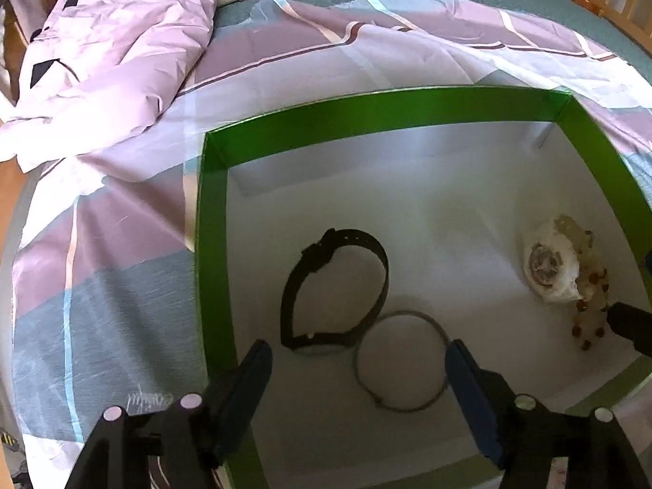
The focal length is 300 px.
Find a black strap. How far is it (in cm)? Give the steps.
Position in the image: (352, 235)
Edge pixels: (334, 228), (334, 346)
Size in pixels = 346 - 228 = 118 px
Actual size ~ 7.5 cm
Depth = focal length * actual size / size in pixels = 300 * 7.5 / 118 = 19.1 cm
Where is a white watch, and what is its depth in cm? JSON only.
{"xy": [546, 261], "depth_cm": 15.8}
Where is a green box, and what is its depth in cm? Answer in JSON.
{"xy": [382, 105], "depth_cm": 16.2}
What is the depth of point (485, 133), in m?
0.197
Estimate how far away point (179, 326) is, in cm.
17.8
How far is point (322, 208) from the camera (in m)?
0.205
